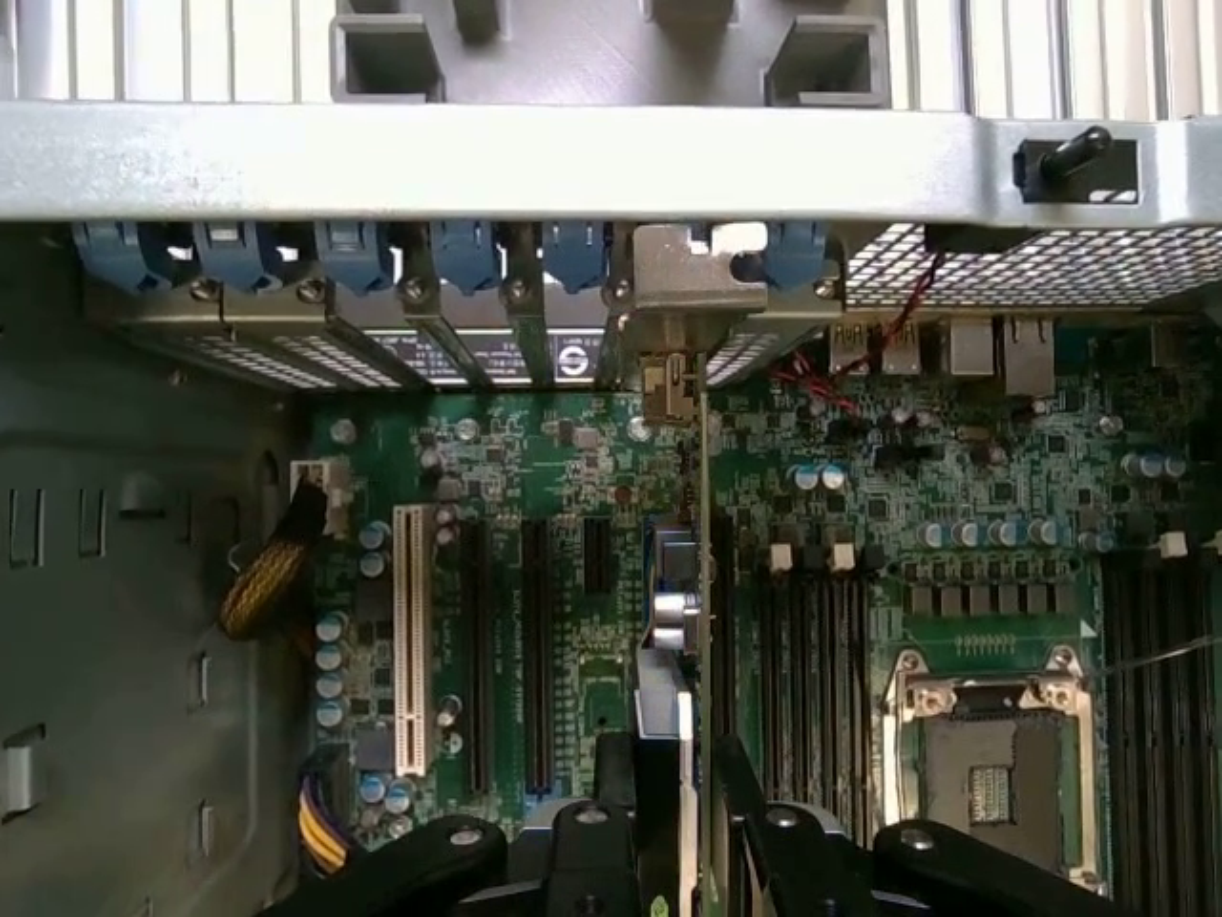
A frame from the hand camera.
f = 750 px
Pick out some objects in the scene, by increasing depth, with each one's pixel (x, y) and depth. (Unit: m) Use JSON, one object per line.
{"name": "blue plastic clip", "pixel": [136, 258], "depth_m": 0.132}
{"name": "blue plastic clip", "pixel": [245, 256], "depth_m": 0.133}
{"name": "blue plastic clip", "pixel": [358, 256], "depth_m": 0.135}
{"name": "blue plastic clip", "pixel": [466, 256], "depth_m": 0.136}
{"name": "blue plastic clip", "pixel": [575, 253], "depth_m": 0.136}
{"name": "blue plastic clip", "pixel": [793, 256], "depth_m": 0.139}
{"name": "yellow and black cable", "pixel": [251, 604], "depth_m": 0.184}
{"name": "yellow and black cable", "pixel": [327, 849], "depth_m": 0.212}
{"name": "red wire", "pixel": [802, 371], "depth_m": 0.232}
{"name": "green motherboard", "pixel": [505, 463], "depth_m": 0.258}

